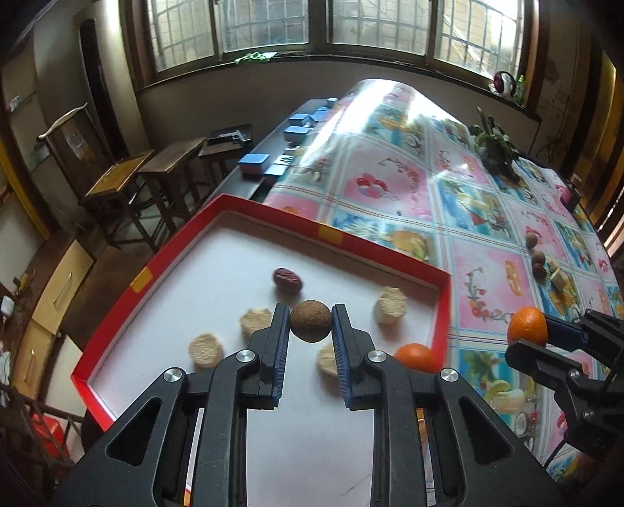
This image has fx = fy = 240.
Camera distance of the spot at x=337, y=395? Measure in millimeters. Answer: Approximately 154 mm.
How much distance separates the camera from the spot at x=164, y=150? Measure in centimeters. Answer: Approximately 111.7 cm.
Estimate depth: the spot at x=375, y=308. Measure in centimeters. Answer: Approximately 19.6 cm.
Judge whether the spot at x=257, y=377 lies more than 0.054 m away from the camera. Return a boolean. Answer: True
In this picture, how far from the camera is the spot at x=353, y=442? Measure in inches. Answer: Approximately 5.1 in.
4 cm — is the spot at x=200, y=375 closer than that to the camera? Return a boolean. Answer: False
